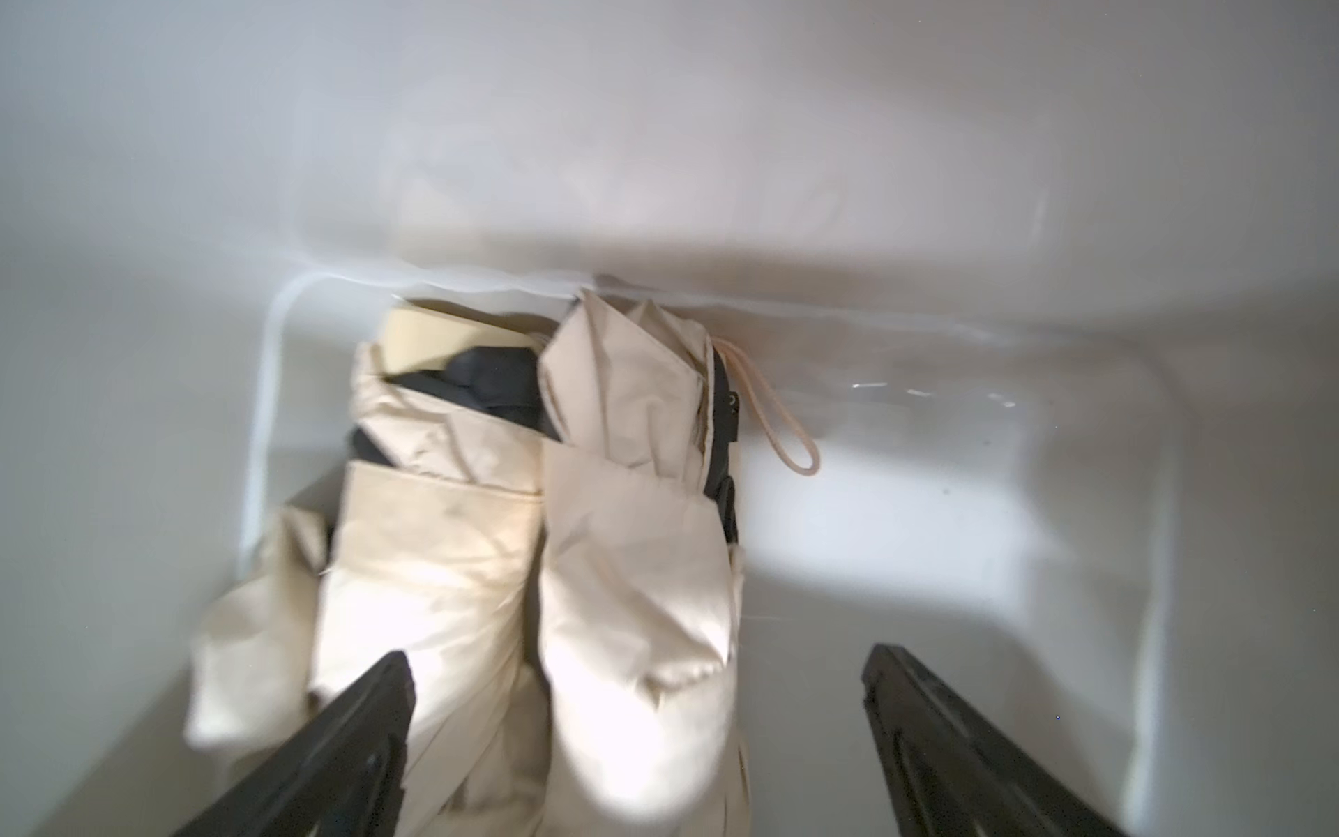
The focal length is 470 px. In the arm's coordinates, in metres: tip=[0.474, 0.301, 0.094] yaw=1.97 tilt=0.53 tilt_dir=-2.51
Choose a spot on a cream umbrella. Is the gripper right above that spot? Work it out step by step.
Cream umbrella: at (637, 566)
Where the gripper would land: (665, 634)
Gap right in the image: about -0.007 m
Gap up in the image: about 0.016 m
Image right, in the arm's axes = (cos(yaw), sin(yaw)) = (cos(1.97), sin(1.97)) = (-0.389, 0.921)
Image up, in the arm's axes = (-sin(yaw), cos(yaw)) = (-0.921, -0.389)
Move = gap right * image right + gap up * image up = -0.007 * (-0.389, 0.921) + 0.016 * (-0.921, -0.389) = (-0.012, -0.013) m
New position = tip + move = (0.474, 0.301) + (-0.012, -0.013) = (0.462, 0.288) m
Distance to move = sqrt((-0.012)^2 + (-0.013)^2) = 0.018 m
Lined up (within 0.02 m)? 0.018 < 0.02, so yes
